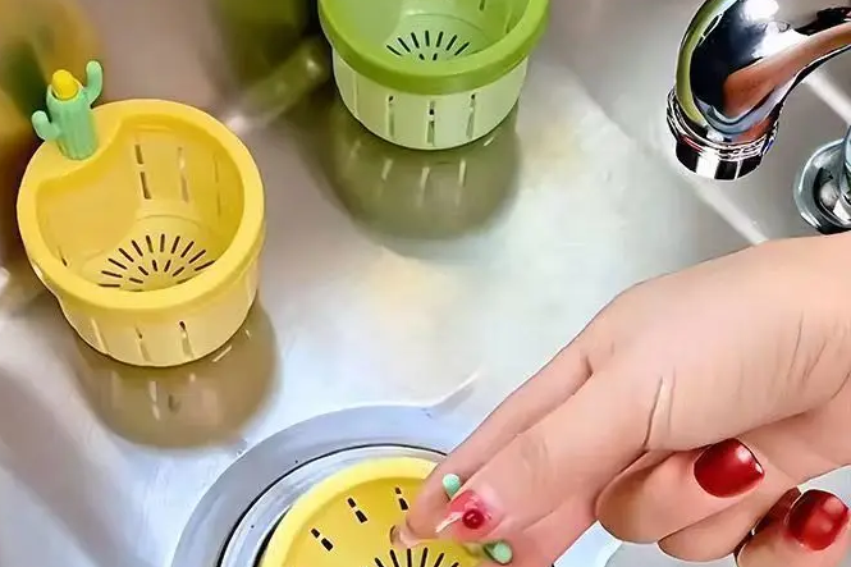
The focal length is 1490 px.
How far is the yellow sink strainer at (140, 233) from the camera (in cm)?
73.8
